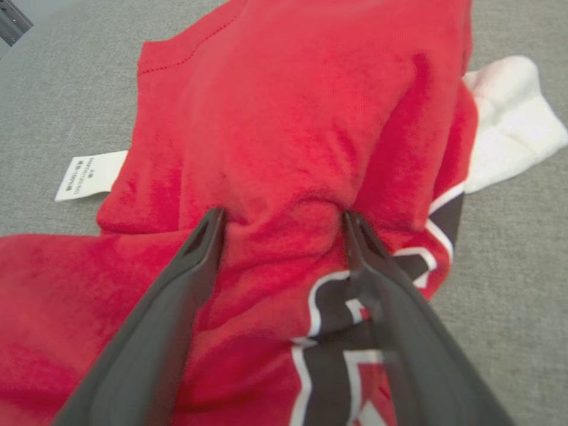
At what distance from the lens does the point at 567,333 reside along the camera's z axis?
0.283ft

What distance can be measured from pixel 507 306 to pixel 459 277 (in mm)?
16

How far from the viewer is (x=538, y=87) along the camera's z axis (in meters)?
0.10

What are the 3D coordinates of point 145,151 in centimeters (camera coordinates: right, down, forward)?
(-6.3, -2.8, 12.8)

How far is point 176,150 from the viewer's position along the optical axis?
4.87 inches

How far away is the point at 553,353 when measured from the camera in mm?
85

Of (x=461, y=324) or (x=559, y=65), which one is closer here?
(x=461, y=324)

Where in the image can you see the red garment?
(281,106)

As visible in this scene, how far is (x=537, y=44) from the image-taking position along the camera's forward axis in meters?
0.13

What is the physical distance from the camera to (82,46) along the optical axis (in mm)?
165

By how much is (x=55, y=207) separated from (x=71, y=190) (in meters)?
0.01

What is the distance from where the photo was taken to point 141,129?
0.13 metres

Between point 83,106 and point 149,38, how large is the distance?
54mm

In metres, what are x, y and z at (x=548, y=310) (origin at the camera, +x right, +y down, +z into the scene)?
(0.081, 0.030, 0.089)

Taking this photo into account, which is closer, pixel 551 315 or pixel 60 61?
pixel 551 315

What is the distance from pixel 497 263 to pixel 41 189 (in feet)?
0.62

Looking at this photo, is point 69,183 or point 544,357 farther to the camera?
point 69,183

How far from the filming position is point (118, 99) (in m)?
0.14

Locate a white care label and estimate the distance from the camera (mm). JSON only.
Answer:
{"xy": [88, 175], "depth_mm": 127}
